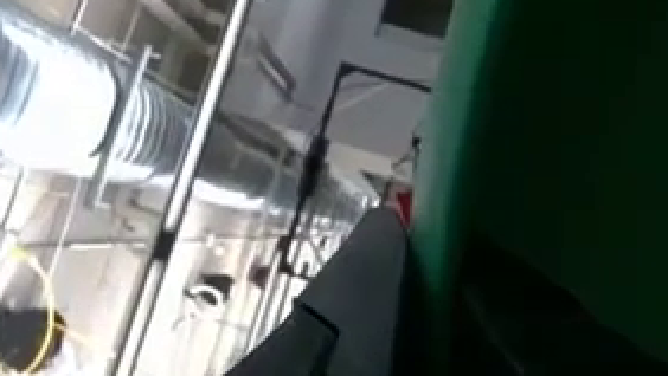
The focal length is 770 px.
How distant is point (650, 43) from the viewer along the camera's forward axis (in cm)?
11.2

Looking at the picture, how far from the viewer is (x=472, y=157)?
0.08 metres

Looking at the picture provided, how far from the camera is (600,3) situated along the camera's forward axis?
0.349ft

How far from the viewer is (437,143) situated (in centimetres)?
8.7

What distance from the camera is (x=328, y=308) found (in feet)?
0.24

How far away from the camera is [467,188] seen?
0.279ft

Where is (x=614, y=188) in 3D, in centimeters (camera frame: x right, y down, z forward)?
(4.3, 0.0, 11.8)

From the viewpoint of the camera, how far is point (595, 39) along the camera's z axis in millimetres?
108

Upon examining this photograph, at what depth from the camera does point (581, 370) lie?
0.208 feet

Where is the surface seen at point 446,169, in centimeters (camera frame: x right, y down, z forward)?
(1.2, -0.2, 8.5)

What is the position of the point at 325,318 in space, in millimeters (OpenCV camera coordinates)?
(-1, 12, 72)

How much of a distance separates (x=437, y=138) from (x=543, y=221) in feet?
0.12

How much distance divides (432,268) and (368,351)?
2.3cm

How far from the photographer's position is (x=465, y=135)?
82 mm
